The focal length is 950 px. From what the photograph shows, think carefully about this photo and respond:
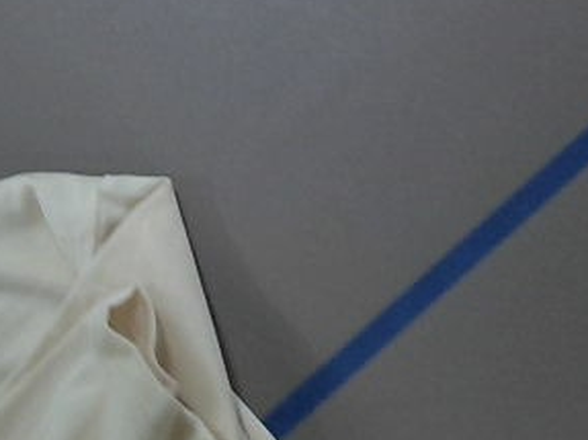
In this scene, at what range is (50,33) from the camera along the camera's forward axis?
15.21 inches

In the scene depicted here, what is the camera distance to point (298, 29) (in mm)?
371

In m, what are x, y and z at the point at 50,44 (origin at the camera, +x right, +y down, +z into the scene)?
(-0.101, -0.073, 0.386)

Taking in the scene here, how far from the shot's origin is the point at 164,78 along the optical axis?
376mm

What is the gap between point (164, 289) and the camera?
0.349 meters

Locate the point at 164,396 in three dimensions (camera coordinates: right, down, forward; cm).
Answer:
(-4.7, 6.4, 34.7)

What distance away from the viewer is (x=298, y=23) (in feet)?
1.220

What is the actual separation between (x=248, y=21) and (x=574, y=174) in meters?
0.138

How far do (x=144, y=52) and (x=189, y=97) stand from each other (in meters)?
0.028

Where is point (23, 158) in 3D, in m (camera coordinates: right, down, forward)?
(-0.110, -0.025, 0.379)

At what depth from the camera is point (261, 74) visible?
370 mm

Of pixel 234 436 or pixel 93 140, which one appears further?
pixel 93 140

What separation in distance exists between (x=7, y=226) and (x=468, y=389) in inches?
7.33

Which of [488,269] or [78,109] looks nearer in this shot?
[488,269]

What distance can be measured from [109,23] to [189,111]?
5.3 centimetres

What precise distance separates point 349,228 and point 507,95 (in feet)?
0.253

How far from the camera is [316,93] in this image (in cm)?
36.6

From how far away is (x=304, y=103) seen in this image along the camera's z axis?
0.366 m

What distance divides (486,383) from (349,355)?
0.160 feet

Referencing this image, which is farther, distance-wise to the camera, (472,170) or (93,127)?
(93,127)

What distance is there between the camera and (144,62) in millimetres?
378
